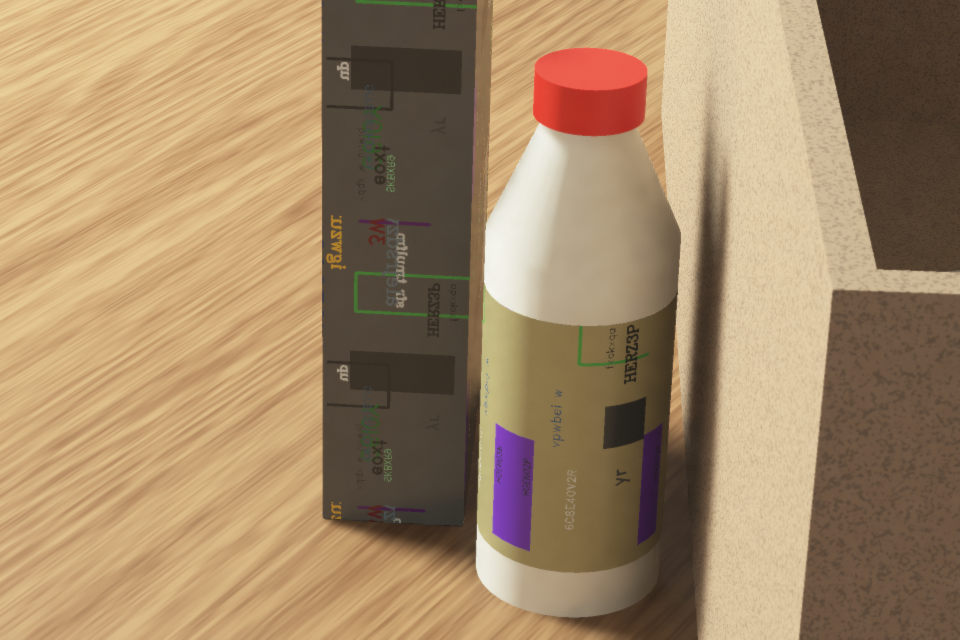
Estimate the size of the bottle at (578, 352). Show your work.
True size ≈ 16.1 cm
Endpoints: (569, 616), (589, 48)
Apparent size = sqrt((589 - 569)^2 + (616 - 48)^2) = 568 px
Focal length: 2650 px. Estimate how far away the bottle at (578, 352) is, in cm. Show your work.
Distance from the camera = focal length * true size / apparent size = 2650 * 16.1 / 568 = 75.1 cm
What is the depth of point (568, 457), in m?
0.724
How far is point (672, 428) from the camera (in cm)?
84.5
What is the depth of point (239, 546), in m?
0.777
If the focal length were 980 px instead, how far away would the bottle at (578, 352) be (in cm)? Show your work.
Distance from the camera = focal length * true size / apparent size = 980 * 16.1 / 568 = 27.8 cm
